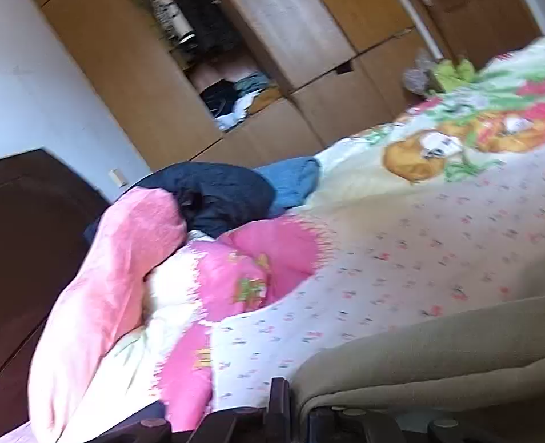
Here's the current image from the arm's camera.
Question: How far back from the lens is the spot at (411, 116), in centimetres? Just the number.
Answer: 109.5

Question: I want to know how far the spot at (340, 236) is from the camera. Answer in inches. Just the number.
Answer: 23.5

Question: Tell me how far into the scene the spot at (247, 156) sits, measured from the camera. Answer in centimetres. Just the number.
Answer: 228.0

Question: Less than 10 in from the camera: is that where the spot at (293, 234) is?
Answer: Nope

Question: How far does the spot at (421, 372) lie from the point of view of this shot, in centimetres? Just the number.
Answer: 12.9

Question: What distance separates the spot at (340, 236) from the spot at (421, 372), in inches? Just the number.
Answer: 18.6

